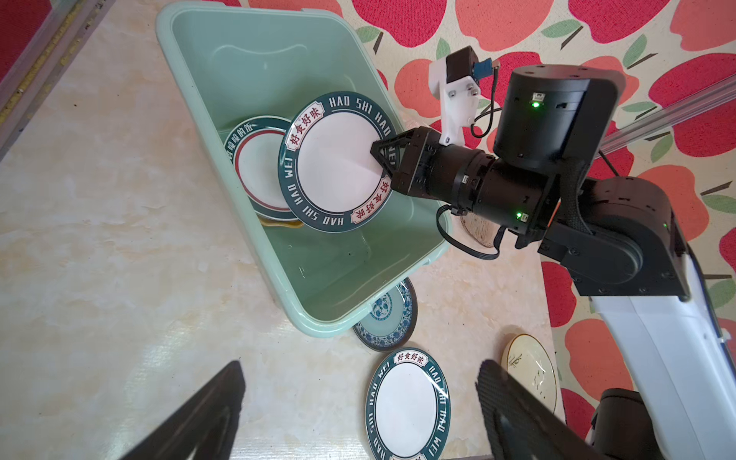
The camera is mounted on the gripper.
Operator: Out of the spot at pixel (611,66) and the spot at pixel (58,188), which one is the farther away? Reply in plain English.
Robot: That would be the spot at pixel (611,66).
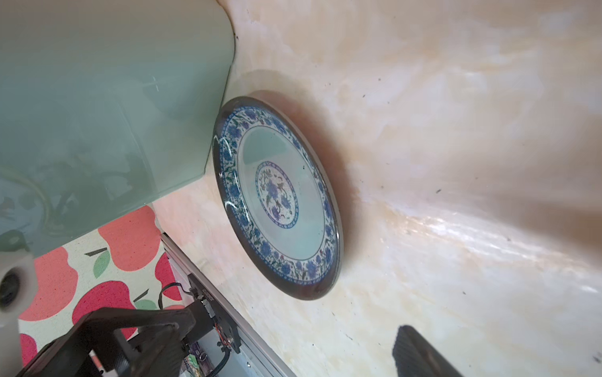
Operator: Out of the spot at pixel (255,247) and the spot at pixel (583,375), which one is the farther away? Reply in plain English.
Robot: That would be the spot at pixel (255,247).
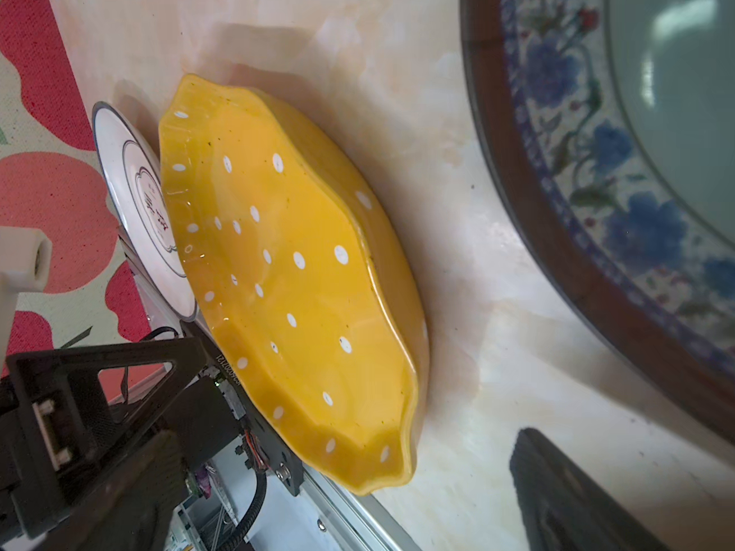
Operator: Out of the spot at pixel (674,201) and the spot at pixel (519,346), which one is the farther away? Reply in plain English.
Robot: That would be the spot at pixel (519,346).
